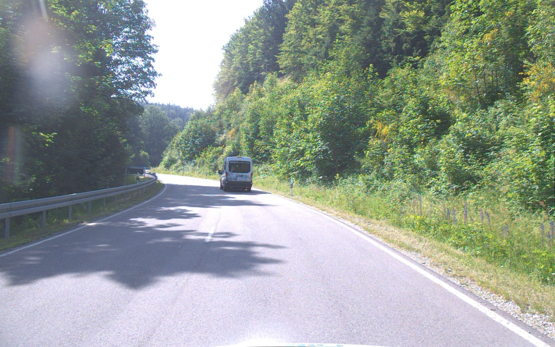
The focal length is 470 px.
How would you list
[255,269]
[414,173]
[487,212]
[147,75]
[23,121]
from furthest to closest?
[147,75], [414,173], [23,121], [487,212], [255,269]

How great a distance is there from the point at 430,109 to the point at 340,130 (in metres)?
10.7

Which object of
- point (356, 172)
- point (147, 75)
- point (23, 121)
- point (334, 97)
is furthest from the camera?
point (147, 75)

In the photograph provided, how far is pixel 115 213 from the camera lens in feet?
54.8

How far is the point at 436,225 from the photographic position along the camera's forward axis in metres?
12.9

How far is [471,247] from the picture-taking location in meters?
10.7

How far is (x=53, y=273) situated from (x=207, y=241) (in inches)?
144

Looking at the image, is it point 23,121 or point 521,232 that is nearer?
point 521,232

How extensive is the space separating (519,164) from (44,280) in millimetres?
13060

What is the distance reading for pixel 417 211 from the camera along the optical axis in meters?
15.3

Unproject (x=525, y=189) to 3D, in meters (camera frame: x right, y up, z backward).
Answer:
(6.88, -0.51, -13.17)

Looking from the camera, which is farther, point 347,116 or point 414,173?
point 347,116

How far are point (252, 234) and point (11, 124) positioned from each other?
771cm

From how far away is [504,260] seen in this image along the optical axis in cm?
967

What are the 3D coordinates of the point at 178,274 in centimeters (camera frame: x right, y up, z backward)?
(-154, -148, -695)

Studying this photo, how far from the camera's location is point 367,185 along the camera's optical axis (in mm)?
25574

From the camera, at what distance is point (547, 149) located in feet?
38.5

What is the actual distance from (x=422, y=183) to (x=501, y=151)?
357 cm

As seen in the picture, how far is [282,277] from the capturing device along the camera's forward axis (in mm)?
6977

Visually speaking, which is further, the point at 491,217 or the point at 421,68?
the point at 421,68

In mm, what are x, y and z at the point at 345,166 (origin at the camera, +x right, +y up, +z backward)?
(4607, 259, -33935)

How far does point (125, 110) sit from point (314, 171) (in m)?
21.5

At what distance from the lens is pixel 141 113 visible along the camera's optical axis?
47122 millimetres
